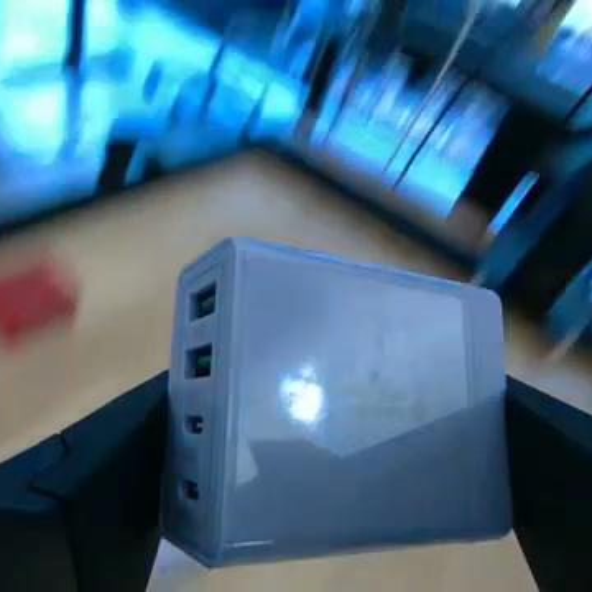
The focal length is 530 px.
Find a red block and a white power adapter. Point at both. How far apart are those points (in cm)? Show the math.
Red block: pixel (22, 298), depth ≈ 34.4 cm
White power adapter: pixel (336, 453), depth ≈ 7.9 cm
Difference across the image ≈ 17.8 cm
Depth difference = 34.4 - 7.9 = 26.5 cm
Distance = √(difference across the image² + depth difference²) = √(17.8² + 26.5²) = 31.9 cm
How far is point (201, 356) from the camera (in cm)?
8.5
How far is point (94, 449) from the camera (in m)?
0.070
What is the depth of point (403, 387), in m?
0.087
